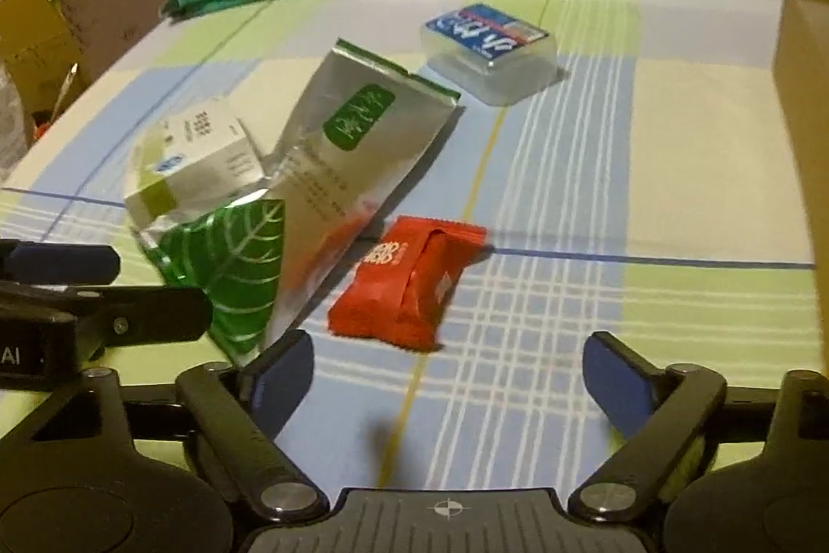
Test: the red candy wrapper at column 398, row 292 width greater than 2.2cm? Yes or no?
Yes.
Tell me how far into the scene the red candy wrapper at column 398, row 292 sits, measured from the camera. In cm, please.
21.6cm.
